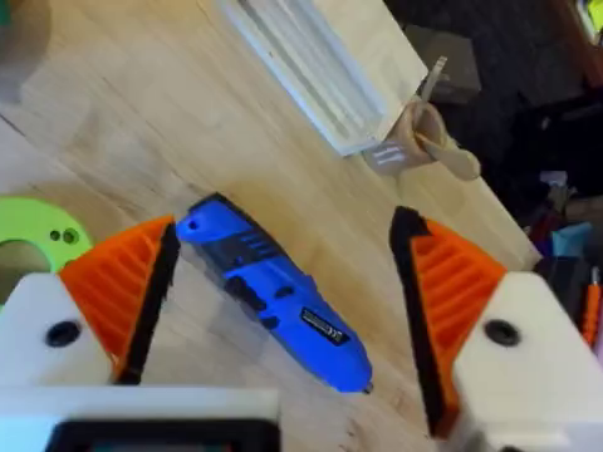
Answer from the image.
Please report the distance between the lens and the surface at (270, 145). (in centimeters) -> 40 cm.
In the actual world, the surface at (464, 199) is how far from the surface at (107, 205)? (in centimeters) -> 41 cm.
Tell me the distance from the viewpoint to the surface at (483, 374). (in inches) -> 4 in.
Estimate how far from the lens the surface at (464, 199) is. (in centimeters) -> 56 cm.
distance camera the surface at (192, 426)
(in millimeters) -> 89 mm.
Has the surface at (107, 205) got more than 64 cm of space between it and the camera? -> Nope.
